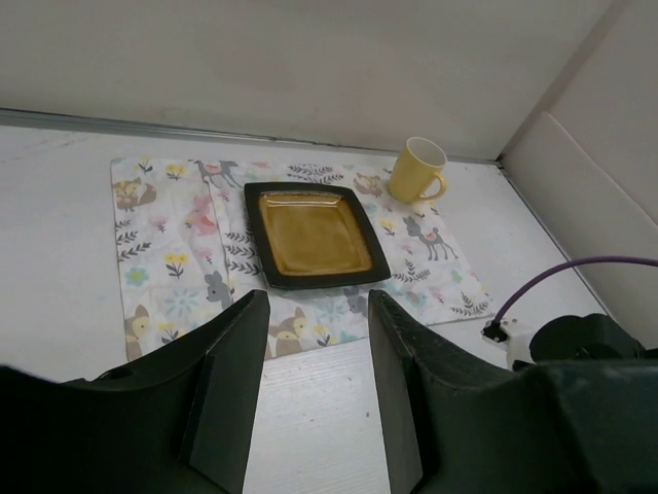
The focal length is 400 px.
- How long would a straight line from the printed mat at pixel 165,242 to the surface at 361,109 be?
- 46.1 cm.
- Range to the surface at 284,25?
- 60.9 cm.
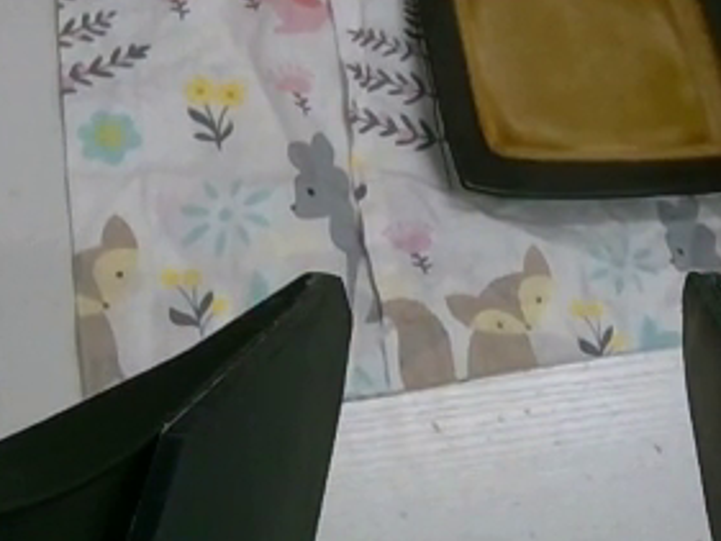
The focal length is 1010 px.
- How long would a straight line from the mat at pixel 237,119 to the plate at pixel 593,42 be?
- 20.5 cm.
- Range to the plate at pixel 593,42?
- 55.1 cm.
